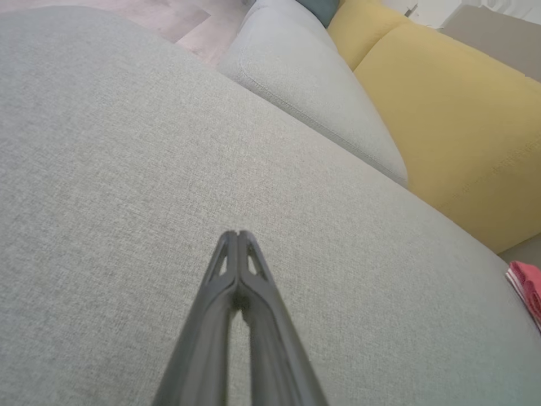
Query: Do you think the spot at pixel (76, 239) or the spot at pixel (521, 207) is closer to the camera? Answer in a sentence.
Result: That would be the spot at pixel (76, 239).
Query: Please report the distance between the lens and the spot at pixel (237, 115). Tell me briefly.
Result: 0.329 m from the camera.
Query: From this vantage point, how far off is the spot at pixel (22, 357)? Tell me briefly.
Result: Estimated at 0.103 m.
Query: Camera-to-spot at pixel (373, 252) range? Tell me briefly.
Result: Somewhere near 0.293 m.
